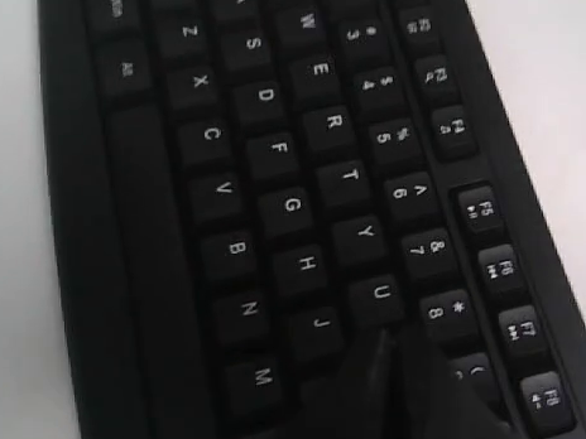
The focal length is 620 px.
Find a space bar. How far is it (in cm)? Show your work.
Pixel: (163, 305)
Edges: (132, 302), (192, 292)
Size in the image = √((192 - 132)² + (302 - 292)²) = 61 px
Real size ≈ 1.7 cm
Depth = focal length · real size / size in the image = 620 · 1.7 / 61 = 17.3 cm
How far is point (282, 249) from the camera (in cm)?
18.2
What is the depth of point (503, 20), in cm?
22.8
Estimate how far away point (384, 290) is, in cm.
17.8
